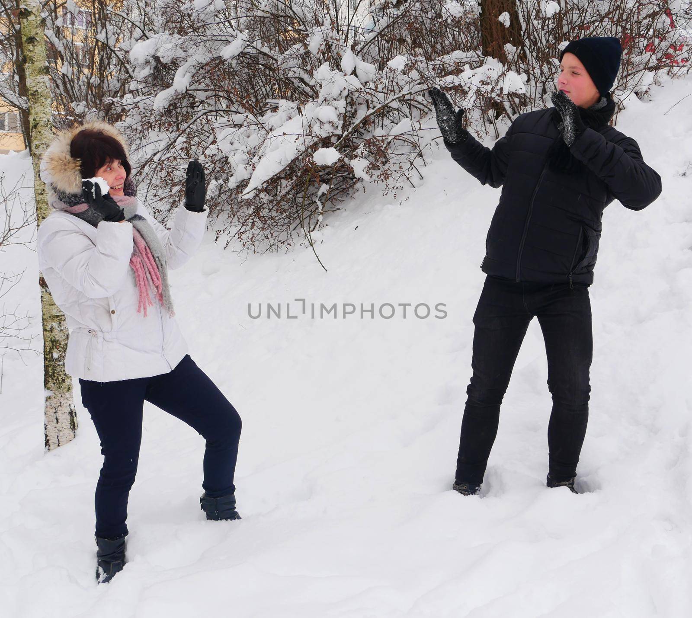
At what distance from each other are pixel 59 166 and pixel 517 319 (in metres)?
1.79

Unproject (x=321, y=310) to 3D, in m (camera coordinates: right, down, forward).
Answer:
(-0.22, 0.01, 4.85)

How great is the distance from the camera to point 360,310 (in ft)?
15.2

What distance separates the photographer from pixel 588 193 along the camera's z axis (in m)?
2.05

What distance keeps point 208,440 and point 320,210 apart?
391 centimetres

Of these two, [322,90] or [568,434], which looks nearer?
[568,434]

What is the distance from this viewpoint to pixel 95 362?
6.66ft

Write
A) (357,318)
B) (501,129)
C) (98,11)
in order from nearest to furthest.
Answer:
(357,318) → (501,129) → (98,11)

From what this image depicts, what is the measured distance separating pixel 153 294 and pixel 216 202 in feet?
15.2

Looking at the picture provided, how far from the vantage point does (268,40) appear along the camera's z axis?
5.98 metres

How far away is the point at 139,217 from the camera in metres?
2.24

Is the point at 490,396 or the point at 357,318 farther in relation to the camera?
the point at 357,318

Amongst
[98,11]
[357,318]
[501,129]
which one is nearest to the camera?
[357,318]

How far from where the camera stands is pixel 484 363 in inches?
88.8

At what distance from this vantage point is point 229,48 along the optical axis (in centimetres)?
561

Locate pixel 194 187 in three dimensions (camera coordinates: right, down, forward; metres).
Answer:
(-0.61, -0.49, 2.25)

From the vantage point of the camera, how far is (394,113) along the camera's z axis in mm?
6340

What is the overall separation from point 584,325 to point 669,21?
428 cm

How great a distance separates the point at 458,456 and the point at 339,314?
95.8 inches

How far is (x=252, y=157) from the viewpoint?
5.64 meters

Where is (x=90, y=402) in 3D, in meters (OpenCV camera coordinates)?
(-0.95, 0.35, 2.08)

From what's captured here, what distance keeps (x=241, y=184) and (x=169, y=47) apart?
184 centimetres

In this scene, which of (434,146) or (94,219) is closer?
(94,219)
